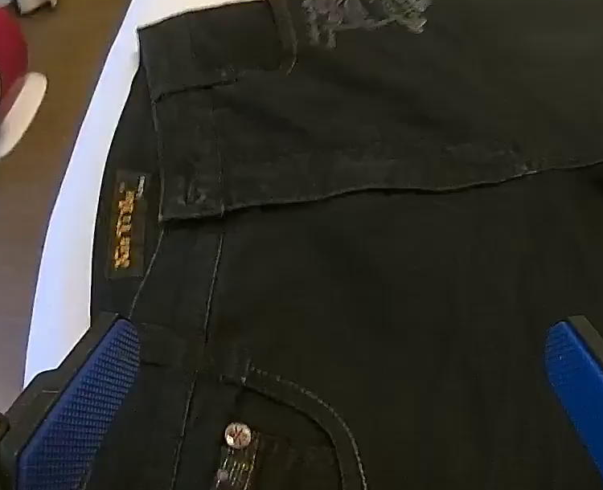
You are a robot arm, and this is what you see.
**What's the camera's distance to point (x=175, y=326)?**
15.2 centimeters

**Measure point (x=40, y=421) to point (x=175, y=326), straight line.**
8.3 centimeters

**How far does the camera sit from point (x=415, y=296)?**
15.2 centimeters

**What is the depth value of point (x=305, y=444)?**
13.1 centimeters

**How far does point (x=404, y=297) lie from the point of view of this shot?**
15.2 centimeters

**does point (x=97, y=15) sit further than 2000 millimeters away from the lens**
Nope

